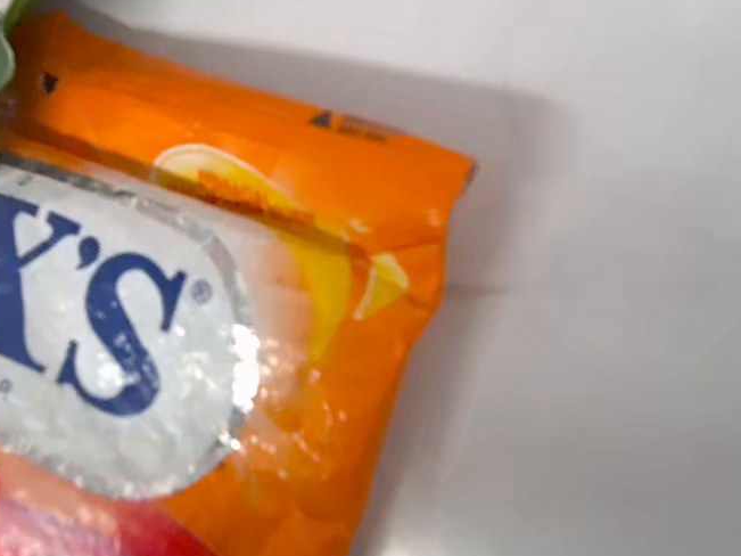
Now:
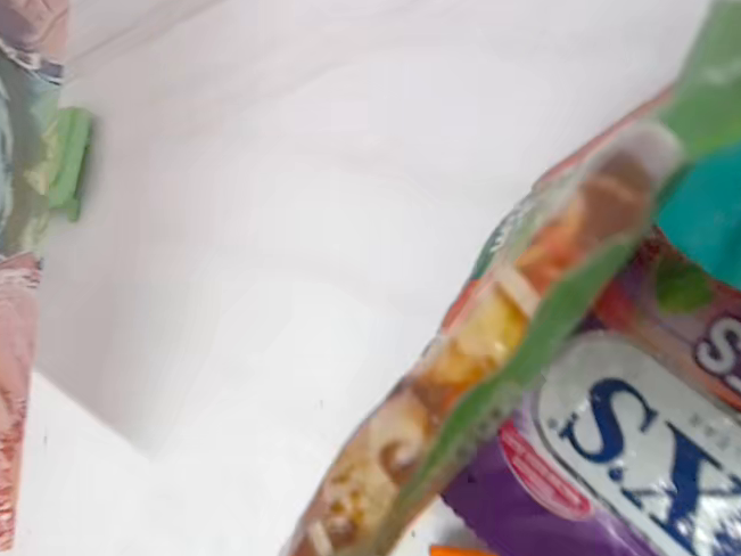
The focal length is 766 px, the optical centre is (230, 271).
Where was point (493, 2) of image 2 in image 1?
out of view
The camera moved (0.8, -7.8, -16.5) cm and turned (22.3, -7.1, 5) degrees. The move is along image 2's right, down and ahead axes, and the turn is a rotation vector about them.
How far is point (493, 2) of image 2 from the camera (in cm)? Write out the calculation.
In image 1: out of view, so can't triangulate
Depth ≈ 25.2 cm
